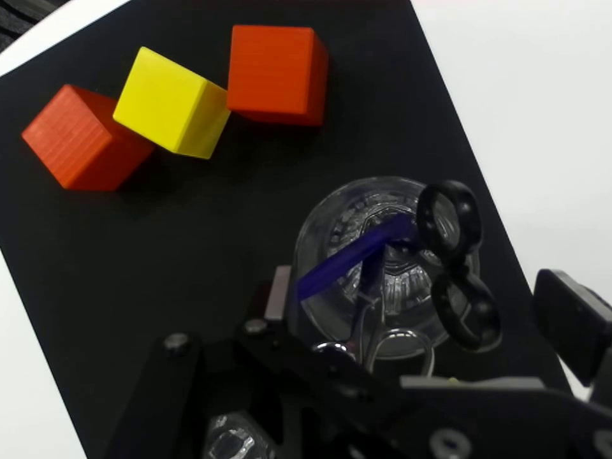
The depth of the spot at pixel (554,52) is 26.6cm.
As for the spot at pixel (88,275) and the spot at pixel (611,56), the farther away is the spot at pixel (88,275).
The scene depth at the spot at pixel (134,279) is 34.8cm.
The range from the camera to the spot at pixel (83,378) is 36.7cm.
The range from the camera to the spot at pixel (64,313) is 36.6cm.
From where the picture was taken, the spot at pixel (65,418) is about 37.4cm away.
A straight line from the spot at pixel (83,378) to the spot at pixel (65,418) would be 4.1cm long.
